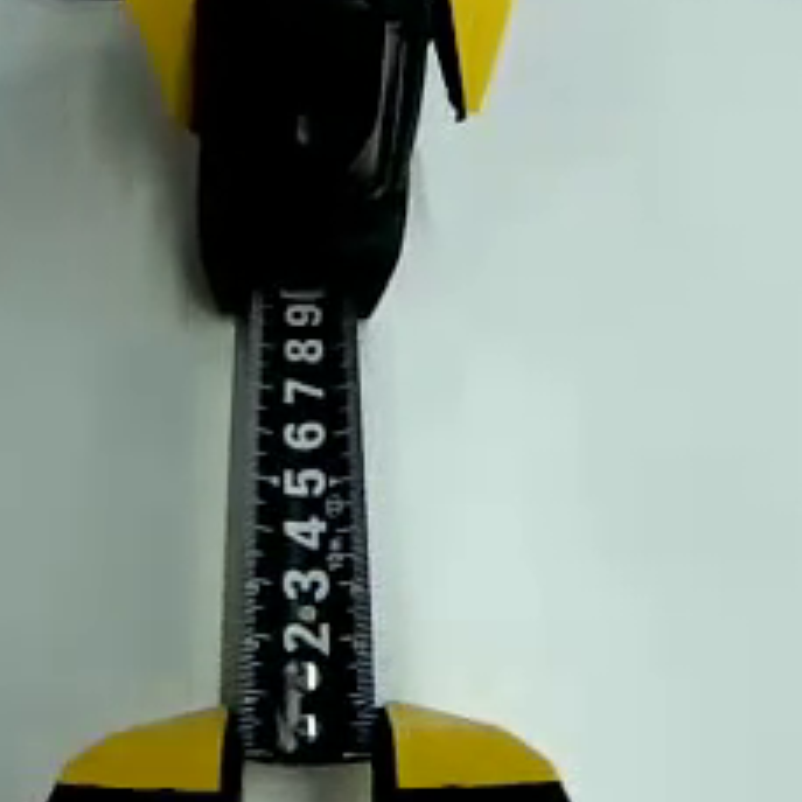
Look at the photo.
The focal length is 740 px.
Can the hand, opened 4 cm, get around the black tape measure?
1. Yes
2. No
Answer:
1.
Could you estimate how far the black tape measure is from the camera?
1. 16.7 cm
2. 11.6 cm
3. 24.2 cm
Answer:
2.
